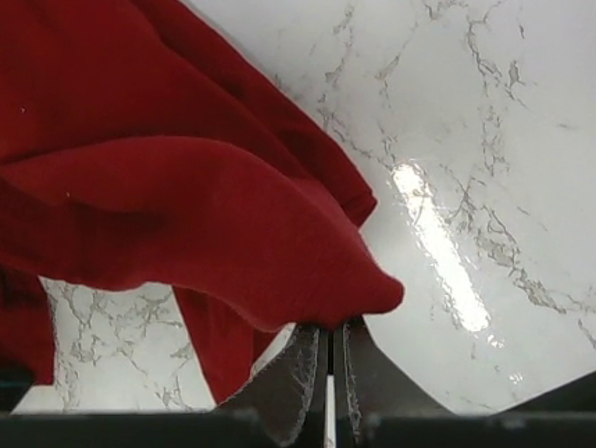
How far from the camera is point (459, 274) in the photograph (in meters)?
0.297

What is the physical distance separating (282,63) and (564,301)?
0.203 m

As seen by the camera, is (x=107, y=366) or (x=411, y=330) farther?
(x=107, y=366)

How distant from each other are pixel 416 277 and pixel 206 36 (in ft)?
0.557

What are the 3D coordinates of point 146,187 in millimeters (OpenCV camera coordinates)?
(-62, -15, 231)

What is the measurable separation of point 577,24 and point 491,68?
0.050 m

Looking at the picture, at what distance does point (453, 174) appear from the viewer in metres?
0.290

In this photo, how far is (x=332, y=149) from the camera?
0.929 ft

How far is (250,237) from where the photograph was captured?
179 mm

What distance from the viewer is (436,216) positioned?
29.4 cm

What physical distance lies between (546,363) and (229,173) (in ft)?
0.709

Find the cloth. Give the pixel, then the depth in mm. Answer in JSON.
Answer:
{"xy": [106, 139], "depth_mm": 270}

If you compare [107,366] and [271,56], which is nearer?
[271,56]

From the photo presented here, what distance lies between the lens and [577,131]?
0.280 metres

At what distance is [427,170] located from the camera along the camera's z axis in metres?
0.292

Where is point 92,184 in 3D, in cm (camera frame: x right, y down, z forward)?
(-9.2, -1.8, 25.2)

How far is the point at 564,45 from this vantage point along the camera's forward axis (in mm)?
276

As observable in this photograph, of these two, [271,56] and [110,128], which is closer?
[110,128]
